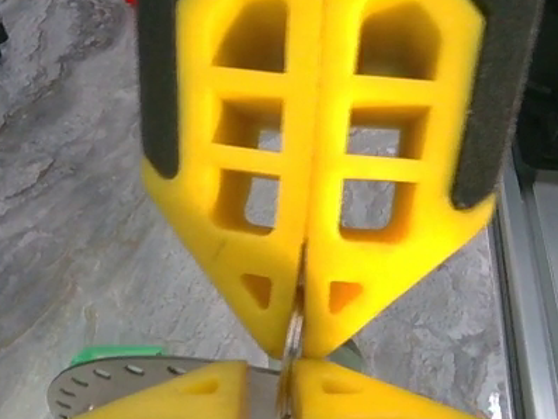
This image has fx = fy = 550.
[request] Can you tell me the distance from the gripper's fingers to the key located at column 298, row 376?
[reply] ~0.014 m
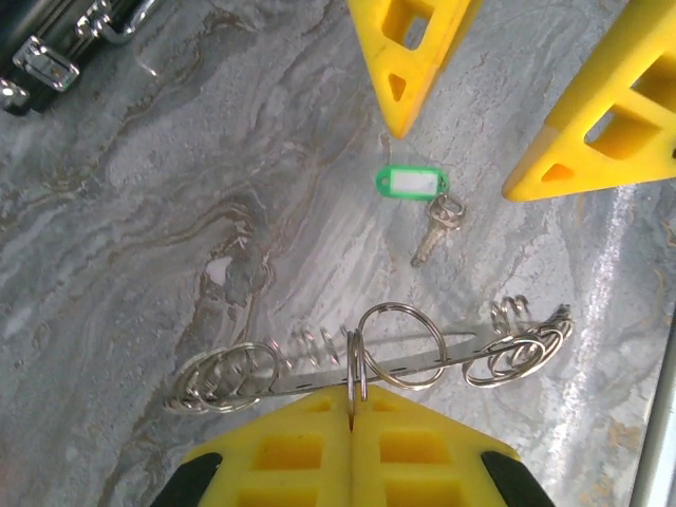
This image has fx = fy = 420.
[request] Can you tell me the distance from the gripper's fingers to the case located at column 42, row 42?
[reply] ~0.356 m
